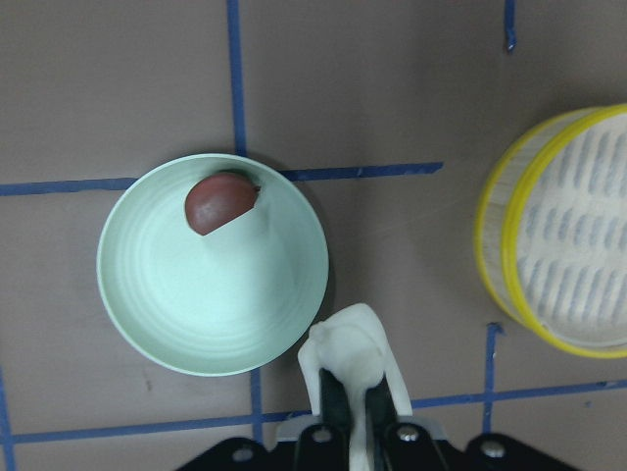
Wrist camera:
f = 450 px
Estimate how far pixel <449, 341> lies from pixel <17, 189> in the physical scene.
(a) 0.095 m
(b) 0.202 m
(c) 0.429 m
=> c
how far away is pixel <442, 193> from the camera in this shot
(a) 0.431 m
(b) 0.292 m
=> a
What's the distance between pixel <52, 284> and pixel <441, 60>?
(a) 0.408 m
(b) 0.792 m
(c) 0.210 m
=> a
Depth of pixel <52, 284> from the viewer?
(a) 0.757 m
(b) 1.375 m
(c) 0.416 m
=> c
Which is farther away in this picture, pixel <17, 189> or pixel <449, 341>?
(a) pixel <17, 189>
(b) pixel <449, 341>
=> b
